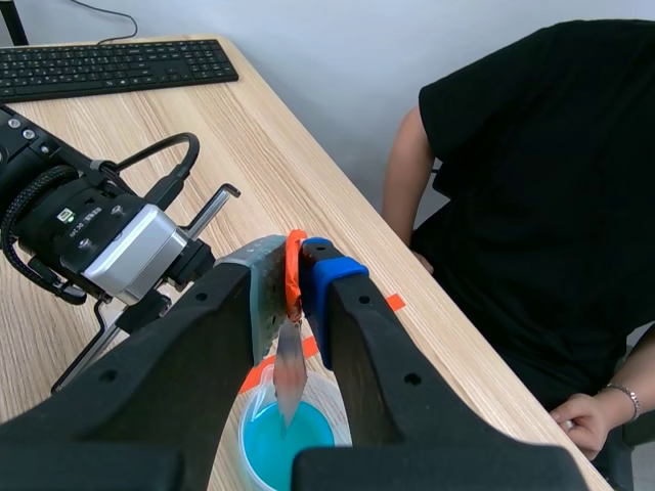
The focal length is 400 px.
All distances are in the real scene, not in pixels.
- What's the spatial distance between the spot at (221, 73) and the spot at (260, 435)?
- 59.4cm
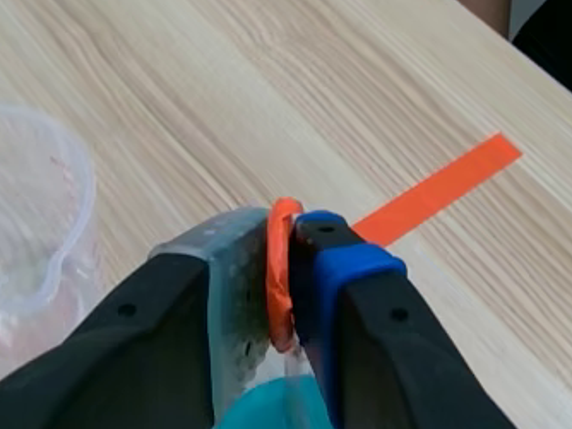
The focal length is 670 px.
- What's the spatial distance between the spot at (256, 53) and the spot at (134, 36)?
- 7.4cm
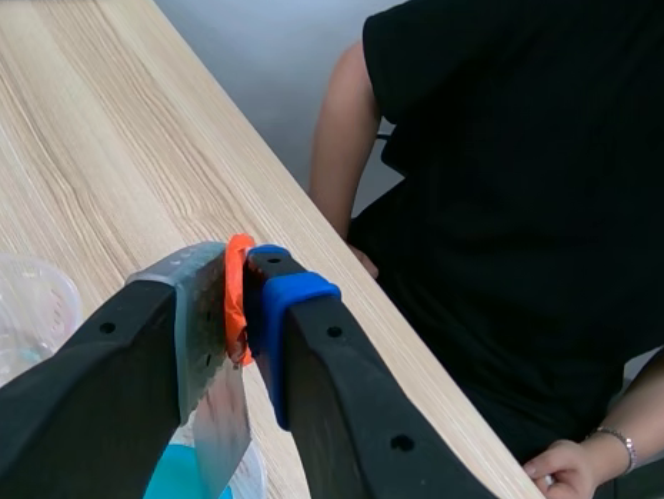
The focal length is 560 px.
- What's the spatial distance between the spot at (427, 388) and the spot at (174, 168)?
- 32.2cm
